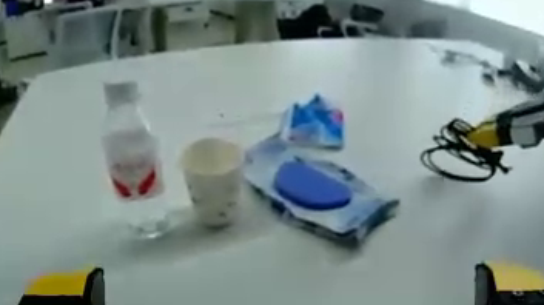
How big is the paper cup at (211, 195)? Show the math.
Real size ≈ 9.9 cm
Edges: (211, 139), (211, 227)
Size in the image = 227 - 139 = 88 px
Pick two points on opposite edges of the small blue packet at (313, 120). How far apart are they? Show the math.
Real size ≈ 11.2 cm
Edges: (282, 117), (342, 123)
Size in the image = sqrt((342 - 282)^2 + (123 - 117)^2) = 60 px
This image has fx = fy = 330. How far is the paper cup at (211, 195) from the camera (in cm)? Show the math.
Depth = focal length * real size / size in the image = 330 * 9.9 / 88 = 37.1 cm
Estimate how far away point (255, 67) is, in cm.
91.9
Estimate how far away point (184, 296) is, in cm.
27.1
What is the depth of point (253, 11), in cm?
336.3
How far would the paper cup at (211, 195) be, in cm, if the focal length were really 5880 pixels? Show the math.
Depth = focal length * real size / size in the image = 5880 * 9.9 / 88 = 661.5 cm
